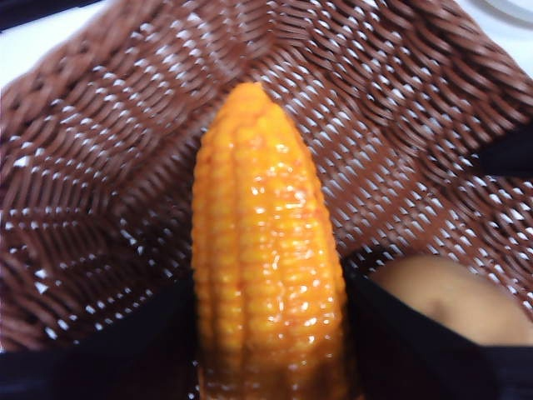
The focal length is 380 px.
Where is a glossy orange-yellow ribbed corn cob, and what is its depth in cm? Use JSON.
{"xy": [269, 283], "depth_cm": 9.9}
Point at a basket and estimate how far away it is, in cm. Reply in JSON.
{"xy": [395, 87], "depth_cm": 19.2}
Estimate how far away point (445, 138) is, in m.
0.20
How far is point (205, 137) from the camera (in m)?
0.12
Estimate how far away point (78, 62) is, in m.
0.16
